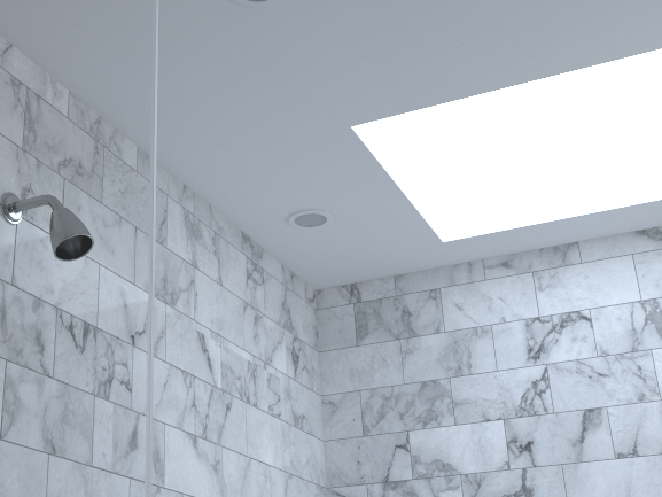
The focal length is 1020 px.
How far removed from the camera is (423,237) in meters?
6.11

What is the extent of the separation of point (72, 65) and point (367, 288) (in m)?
2.23

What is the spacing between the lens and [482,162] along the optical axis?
249 inches

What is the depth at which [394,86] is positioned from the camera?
567 centimetres

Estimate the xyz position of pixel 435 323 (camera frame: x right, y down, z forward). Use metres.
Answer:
(0.61, 0.44, 6.08)

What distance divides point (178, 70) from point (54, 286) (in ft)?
4.78

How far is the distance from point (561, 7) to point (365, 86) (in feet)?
3.61

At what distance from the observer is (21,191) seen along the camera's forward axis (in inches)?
211

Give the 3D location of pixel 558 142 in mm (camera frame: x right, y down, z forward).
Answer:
(1346, -632, 6216)

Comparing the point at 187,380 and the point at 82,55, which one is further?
the point at 82,55

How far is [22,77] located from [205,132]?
3.62 feet

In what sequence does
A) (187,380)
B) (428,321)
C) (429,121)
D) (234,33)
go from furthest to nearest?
1. (428,321)
2. (234,33)
3. (187,380)
4. (429,121)

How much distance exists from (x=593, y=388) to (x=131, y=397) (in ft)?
8.00

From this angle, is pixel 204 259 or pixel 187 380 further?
pixel 204 259

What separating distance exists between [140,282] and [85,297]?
0.35 metres

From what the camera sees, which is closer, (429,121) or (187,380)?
(429,121)

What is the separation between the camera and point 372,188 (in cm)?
593

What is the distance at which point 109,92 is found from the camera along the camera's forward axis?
579cm

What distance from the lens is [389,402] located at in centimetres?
588

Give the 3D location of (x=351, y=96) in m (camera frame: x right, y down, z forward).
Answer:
(0.11, -0.85, 5.71)

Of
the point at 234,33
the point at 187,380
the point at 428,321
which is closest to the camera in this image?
the point at 187,380

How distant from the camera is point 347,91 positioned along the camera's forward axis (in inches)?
224

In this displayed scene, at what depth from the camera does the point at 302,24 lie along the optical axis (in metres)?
5.62
